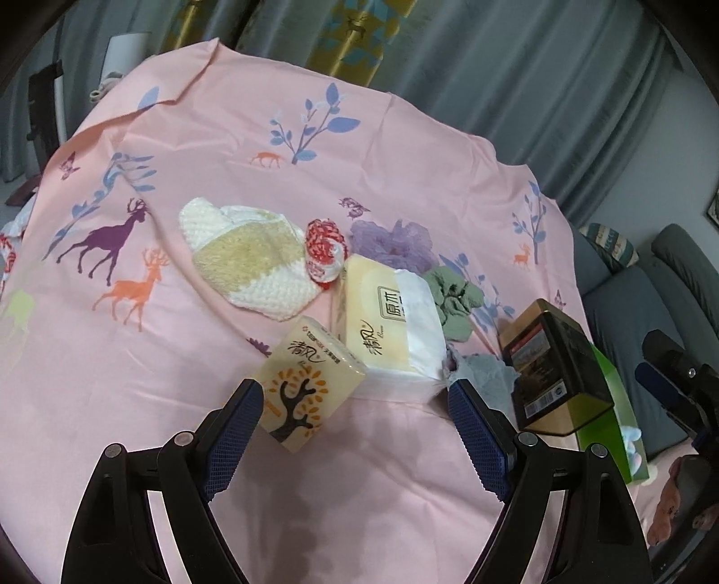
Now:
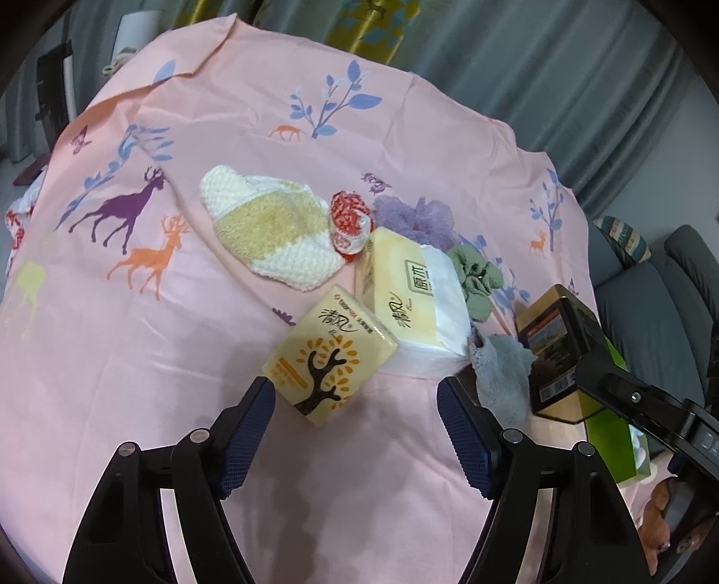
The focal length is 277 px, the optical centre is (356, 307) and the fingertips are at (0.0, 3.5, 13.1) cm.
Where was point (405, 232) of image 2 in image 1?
[380, 257]
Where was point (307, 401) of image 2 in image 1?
[281, 429]
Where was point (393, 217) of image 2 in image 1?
[369, 243]
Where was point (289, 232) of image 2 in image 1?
[263, 264]
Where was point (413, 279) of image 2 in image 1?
[385, 305]
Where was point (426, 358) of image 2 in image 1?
[399, 384]
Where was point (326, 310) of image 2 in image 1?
[294, 341]
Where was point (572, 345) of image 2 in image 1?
[557, 360]
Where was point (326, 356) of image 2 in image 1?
[297, 386]
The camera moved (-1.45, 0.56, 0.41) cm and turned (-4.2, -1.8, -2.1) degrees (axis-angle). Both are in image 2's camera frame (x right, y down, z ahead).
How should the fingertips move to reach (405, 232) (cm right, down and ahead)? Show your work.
Match in image 1: (380, 257)
Lens distortion: small
Without the rotation = (380, 257) rotated by (4.2, 1.8, 2.1) degrees = (391, 237)
Disparity in x = 391 - 405 = -14 px
Pixels from centre = 391 - 356 = 35 px
Depth = (focal length * move right - pixels from centre * move ahead) / disparity = (277 * (-1.45) - 35 * 0.41) / (-14) = (-401.65 - 14.35) / (-14) = -416 / (-14) = 29.7 cm
Right of the camera ~ 5.4 cm
Down from the camera ~ -8.3 cm
Offset = (right, down, depth) - fingertips = (5.4, -8.3, 29.7) - (0.0, 3.5, 13.1) = (5.4, -11.8, 16.6) cm
Would the fingertips close on that exact spot? no
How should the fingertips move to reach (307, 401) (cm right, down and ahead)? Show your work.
Match in image 1: (281, 429)
Lens distortion: too large to triangulate
Depth ~ 15.7 cm
Right of the camera ~ -2.9 cm
Down from the camera ~ 5.6 cm
Offset = (right, down, depth) - fingertips = (-2.9, 5.6, 15.7) - (0.0, 3.5, 13.1) = (-2.9, 2.1, 2.6) cm
Would the fingertips close on that exact spot? no
